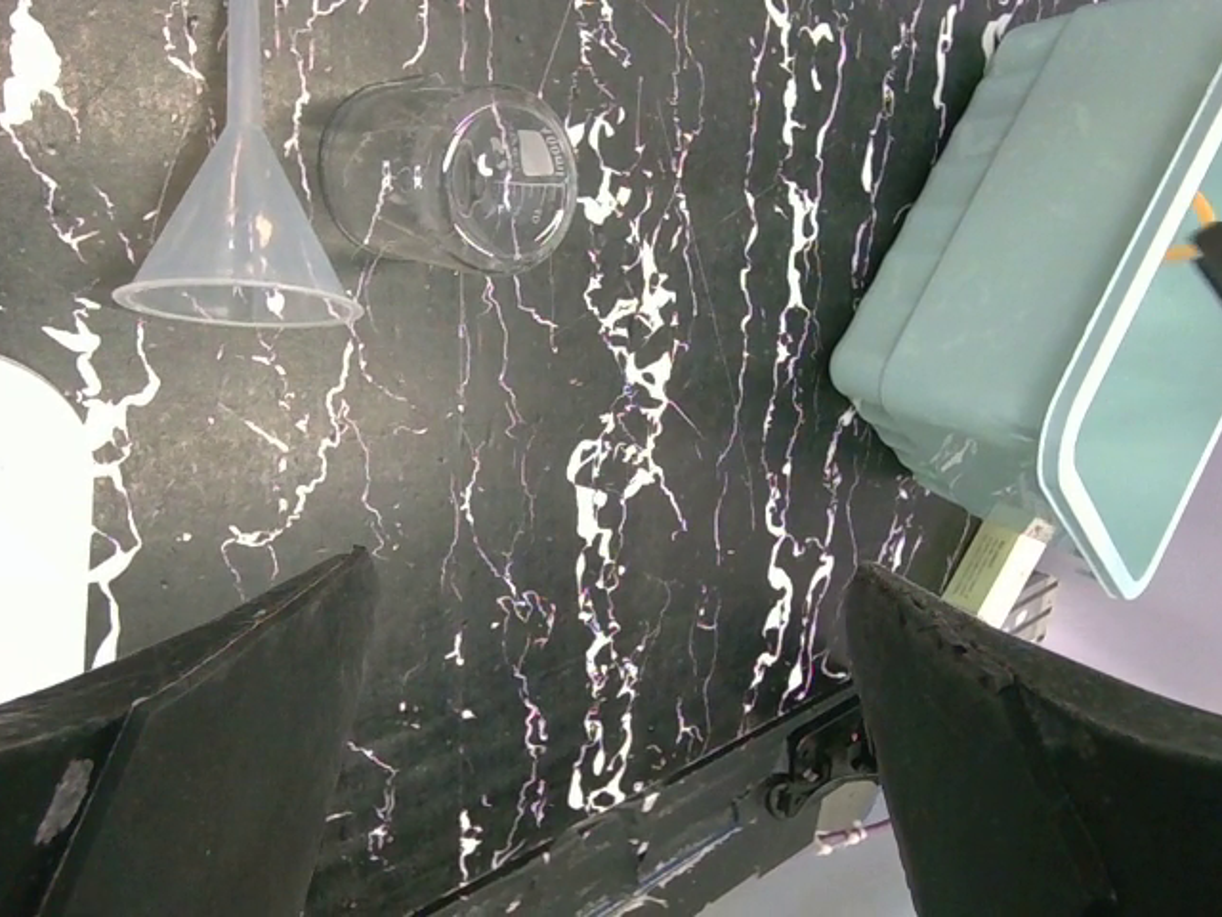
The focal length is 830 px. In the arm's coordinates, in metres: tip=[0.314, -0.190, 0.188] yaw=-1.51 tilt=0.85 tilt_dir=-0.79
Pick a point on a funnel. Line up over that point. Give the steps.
Funnel: at (235, 268)
Going straight down, the gripper lands at: (272, 381)
Error right in the image: about -0.007 m
Error up in the image: about 0.037 m
Image right, in the arm's axes = (cos(yaw), sin(yaw)) = (cos(-1.51), sin(-1.51)) = (0.061, -0.998)
Image up, in the arm's axes = (-sin(yaw), cos(yaw)) = (0.998, 0.061)
Move = error right * image right + error up * image up = -0.007 * (0.061, -0.998) + 0.037 * (0.998, 0.061) = (0.036, 0.009) m
Target = tip + move = (0.314, -0.190) + (0.036, 0.009) = (0.350, -0.181) m
Distance to move = sqrt(0.036^2 + 0.009^2) = 0.037 m
Already lined up (within 0.02 m)? 0.037 >= 0.02, so no
